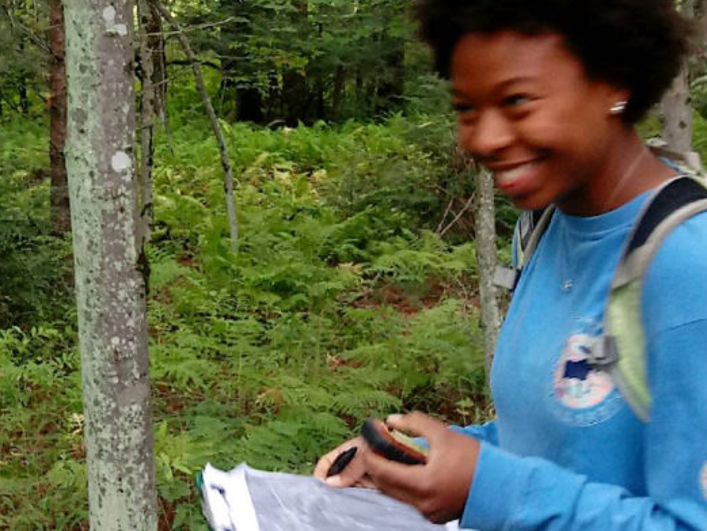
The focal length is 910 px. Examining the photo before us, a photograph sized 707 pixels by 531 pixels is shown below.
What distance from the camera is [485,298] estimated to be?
5836 mm

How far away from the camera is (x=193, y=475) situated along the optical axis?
5099mm

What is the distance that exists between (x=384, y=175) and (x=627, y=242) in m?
10.1

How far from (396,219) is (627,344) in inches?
380

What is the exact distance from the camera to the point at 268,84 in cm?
1403

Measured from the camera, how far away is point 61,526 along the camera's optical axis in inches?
199

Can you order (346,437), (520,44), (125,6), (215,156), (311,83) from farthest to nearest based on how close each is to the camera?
(311,83)
(215,156)
(346,437)
(125,6)
(520,44)

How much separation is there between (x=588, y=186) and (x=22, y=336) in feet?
23.8

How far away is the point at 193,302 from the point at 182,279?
0.90m

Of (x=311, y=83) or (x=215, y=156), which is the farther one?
(x=311, y=83)

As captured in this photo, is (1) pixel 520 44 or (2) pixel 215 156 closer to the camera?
(1) pixel 520 44

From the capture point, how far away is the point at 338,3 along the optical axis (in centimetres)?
1071

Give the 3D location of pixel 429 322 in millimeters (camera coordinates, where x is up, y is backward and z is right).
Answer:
(-463, -7526, 612)

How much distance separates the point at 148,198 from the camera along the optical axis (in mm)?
8767

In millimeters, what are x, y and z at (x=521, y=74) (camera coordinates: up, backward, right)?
(270, -1304, 236)

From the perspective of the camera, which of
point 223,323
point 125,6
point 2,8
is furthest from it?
point 2,8

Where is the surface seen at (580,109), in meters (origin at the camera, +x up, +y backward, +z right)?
(0.22, -1.33, 0.32)

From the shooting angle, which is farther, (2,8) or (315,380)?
(2,8)

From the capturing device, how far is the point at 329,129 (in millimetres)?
16551

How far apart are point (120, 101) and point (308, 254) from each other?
7.13 meters

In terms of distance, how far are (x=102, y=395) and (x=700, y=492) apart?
7.14ft

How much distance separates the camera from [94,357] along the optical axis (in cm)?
293

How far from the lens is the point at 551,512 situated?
126cm
